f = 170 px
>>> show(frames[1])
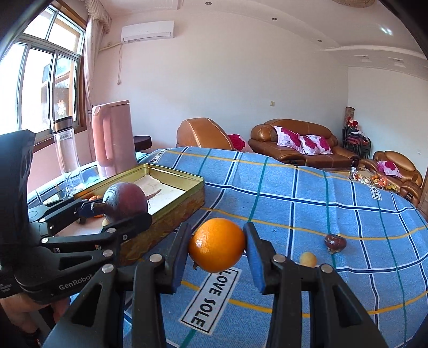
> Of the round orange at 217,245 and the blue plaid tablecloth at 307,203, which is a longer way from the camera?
the blue plaid tablecloth
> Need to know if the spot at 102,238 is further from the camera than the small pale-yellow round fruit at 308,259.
no
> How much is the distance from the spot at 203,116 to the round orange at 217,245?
2482 millimeters
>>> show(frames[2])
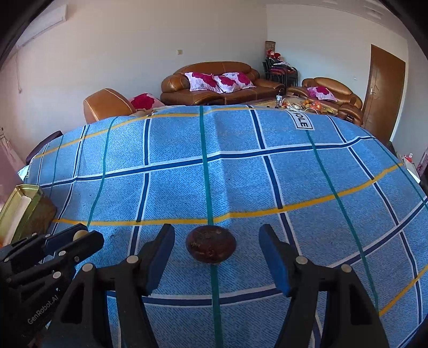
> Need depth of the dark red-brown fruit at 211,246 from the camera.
115 millimeters
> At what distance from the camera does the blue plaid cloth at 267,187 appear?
174 millimeters
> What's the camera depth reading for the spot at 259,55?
2828 millimeters
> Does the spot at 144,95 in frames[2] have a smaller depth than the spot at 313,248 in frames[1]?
no
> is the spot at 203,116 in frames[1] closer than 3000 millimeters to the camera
yes
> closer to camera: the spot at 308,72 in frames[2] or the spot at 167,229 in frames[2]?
the spot at 167,229 in frames[2]
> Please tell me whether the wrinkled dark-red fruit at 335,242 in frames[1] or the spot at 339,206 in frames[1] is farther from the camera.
the spot at 339,206 in frames[1]
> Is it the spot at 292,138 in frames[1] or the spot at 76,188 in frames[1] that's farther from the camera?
the spot at 292,138 in frames[1]
